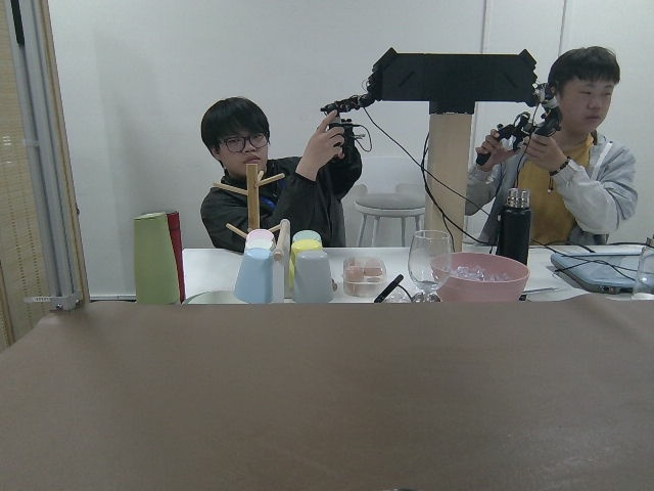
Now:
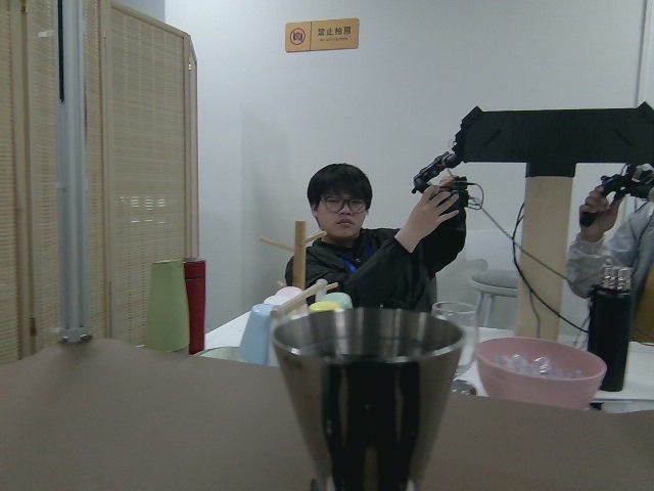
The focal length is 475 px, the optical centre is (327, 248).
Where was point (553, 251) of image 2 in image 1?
[458, 178]
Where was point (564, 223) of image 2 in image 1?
[466, 154]
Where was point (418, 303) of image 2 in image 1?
[333, 231]
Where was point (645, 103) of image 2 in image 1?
[525, 50]
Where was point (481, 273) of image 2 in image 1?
[364, 197]
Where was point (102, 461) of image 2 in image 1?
[222, 406]
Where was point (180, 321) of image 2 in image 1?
[172, 274]
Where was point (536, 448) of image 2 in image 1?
[527, 332]
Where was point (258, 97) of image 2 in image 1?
[114, 17]
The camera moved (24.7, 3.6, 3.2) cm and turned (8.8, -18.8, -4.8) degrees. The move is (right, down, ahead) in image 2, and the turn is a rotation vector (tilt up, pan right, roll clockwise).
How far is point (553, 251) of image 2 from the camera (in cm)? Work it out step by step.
Same point in image 1: (458, 178)
Lens distortion: small
Corrected for the turn = (458, 178) rotated by (-8.8, 18.8, 4.8) degrees = (651, 267)
Disparity in x = 651 - 553 = 98 px
Pixels from centre = 651 - 327 = 324 px
Depth = (focal length · move right - pixels from centre · move ahead) / disparity = (475 · 24.7 - 324 · 3.2) / 98 = (11732.5 - 1036.8) / 98 = 10695.7 / 98 = 109.1 cm
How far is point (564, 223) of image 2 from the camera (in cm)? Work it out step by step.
Same point in image 1: (466, 154)
Lens distortion: small
Corrected for the turn = (466, 154) rotated by (-8.8, 18.8, 4.8) degrees = (662, 240)
Disparity in x = 662 - 564 = 98 px
Pixels from centre = 662 - 327 = 335 px
Depth = (focal length · move right - pixels from centre · move ahead) / disparity = (475 · 24.7 - 335 · 3.2) / 98 = (11732.5 - 1072) / 98 = 10660.5 / 98 = 108.8 cm
